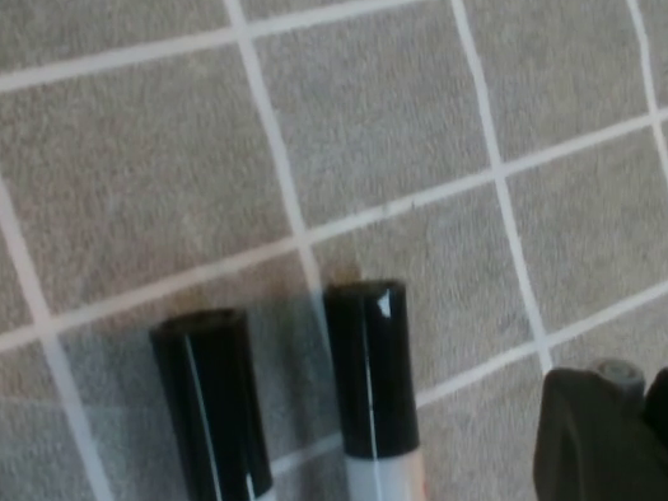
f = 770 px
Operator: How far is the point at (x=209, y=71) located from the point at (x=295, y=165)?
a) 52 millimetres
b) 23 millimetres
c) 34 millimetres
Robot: b
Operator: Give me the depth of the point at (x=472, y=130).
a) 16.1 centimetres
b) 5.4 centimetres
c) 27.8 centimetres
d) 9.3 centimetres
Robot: a
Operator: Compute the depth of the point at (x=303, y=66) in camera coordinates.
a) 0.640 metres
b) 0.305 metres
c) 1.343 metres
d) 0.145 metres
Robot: d
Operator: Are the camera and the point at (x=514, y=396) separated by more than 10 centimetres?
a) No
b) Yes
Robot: b
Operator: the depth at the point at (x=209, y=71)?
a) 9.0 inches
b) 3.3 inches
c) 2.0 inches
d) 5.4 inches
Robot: d
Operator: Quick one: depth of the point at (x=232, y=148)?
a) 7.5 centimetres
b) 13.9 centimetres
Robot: b
